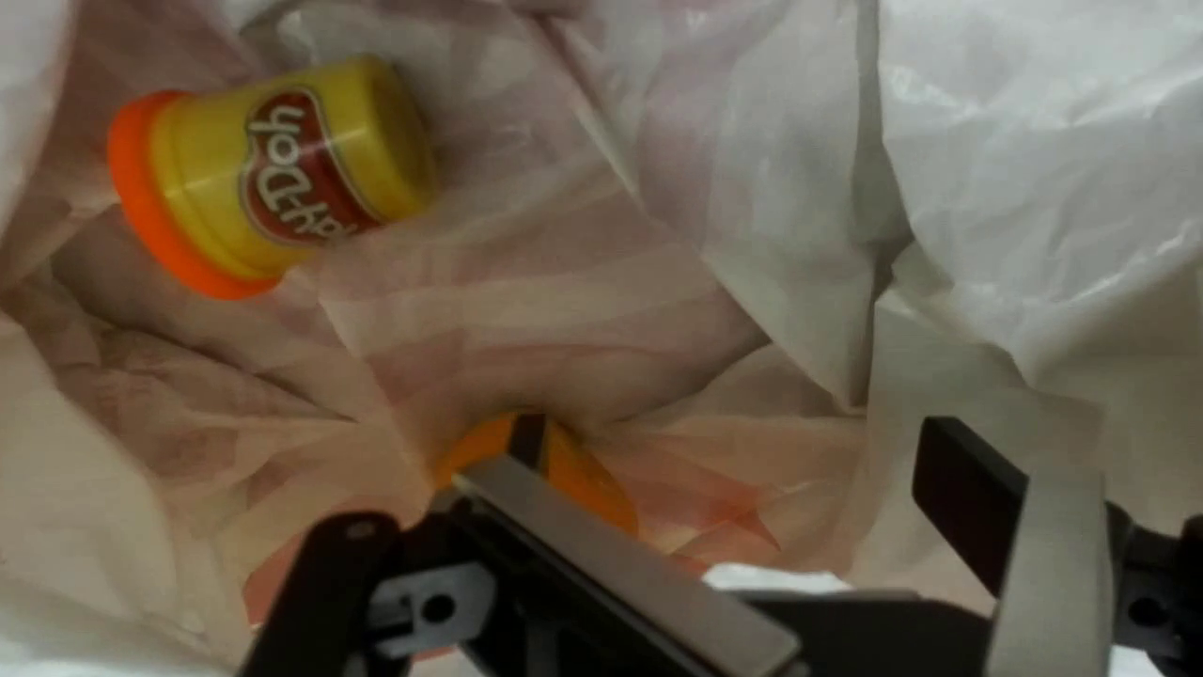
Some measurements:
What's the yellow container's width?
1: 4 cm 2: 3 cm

1

